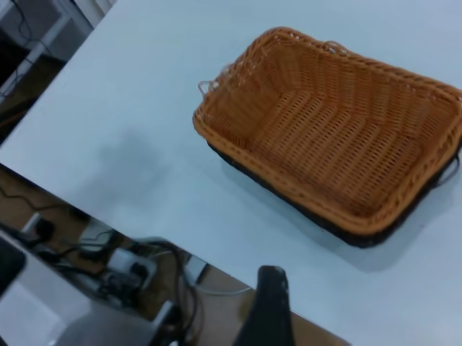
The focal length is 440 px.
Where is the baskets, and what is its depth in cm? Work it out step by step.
Pixel: (338, 138)
Endpoints: (241, 55), (433, 188)
Size in the image = √((433 − 241)² + (188 − 55)²) = 234 px
Physical size ≈ 31.2 cm
Distance = focal length × physical size / size in the image = 440 × 31.2 / 234 = 58.7 cm
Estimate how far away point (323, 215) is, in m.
0.479
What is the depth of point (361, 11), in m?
0.728
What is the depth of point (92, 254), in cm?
168.9
